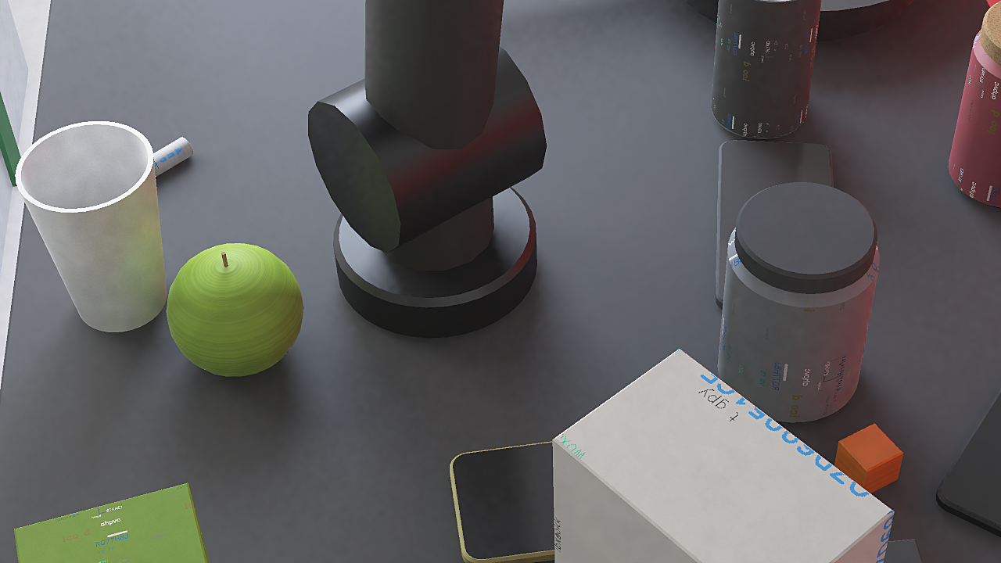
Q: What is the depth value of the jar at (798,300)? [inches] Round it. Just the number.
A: 35
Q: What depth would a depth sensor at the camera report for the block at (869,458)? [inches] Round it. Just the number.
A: 36
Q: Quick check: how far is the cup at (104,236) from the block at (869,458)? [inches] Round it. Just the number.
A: 18
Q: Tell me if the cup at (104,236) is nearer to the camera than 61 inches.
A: Yes.
